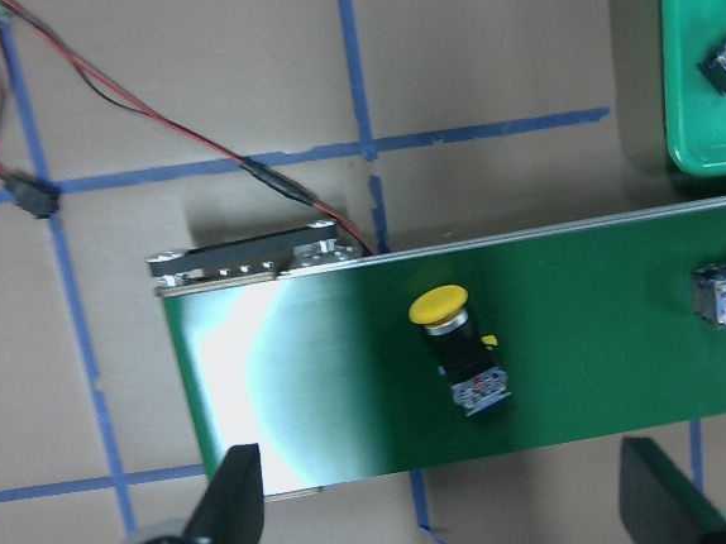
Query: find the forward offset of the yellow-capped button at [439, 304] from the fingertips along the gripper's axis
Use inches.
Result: 8.8
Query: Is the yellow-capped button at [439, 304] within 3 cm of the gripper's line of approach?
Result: yes
